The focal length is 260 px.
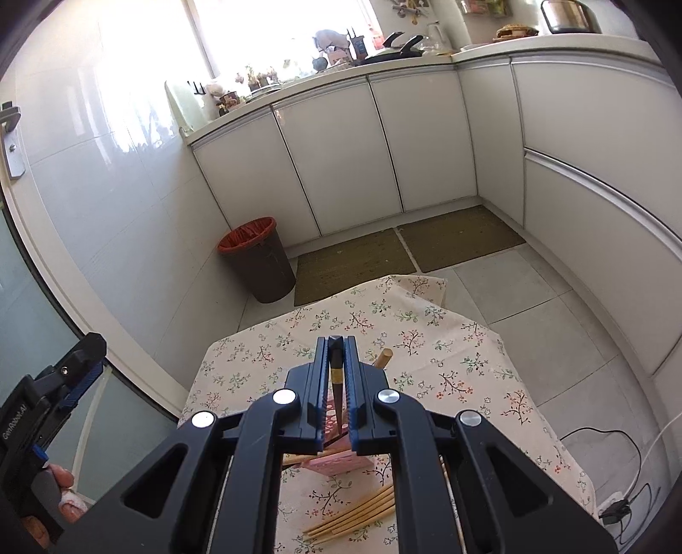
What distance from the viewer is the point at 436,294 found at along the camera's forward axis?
587 millimetres

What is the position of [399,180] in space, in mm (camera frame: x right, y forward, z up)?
(275, 1088, 453)

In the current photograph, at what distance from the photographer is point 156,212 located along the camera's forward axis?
0.680 meters

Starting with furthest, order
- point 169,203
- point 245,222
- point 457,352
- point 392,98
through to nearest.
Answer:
point 245,222
point 392,98
point 169,203
point 457,352

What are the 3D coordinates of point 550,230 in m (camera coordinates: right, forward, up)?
(0.707, 0.646, 0.170)

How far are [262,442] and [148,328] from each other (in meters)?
0.705

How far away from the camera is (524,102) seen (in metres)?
0.508

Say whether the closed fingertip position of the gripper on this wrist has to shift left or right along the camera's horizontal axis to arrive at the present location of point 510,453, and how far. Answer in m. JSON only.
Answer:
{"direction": "right", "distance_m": 0.041}

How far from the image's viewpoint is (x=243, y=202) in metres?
1.105

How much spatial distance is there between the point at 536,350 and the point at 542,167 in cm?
55.5

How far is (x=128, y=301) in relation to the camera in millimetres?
510

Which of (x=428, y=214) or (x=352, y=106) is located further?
(x=428, y=214)

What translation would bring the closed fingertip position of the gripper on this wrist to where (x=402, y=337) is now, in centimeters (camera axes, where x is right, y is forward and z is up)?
(11.3, 31.7, -6.1)

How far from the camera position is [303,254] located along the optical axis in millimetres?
1314

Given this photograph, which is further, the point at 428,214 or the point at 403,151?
the point at 428,214

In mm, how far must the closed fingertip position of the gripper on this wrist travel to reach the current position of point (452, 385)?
297

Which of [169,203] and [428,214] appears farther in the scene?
[428,214]

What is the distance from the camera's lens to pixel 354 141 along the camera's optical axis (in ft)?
3.194

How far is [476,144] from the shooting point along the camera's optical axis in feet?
3.067

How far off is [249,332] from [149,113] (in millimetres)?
902

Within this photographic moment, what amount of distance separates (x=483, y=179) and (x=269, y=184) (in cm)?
97.1

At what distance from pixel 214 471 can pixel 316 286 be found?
1.042 m

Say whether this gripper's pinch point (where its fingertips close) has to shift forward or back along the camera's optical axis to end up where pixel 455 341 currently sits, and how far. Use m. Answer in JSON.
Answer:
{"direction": "forward", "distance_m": 0.271}

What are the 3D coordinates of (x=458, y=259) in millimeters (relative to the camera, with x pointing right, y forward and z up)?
(472, 945, 87)

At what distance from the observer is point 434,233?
112.4 cm

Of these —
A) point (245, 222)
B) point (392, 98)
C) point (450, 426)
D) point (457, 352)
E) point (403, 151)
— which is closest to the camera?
point (450, 426)

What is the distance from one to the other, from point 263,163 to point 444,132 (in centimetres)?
79.5
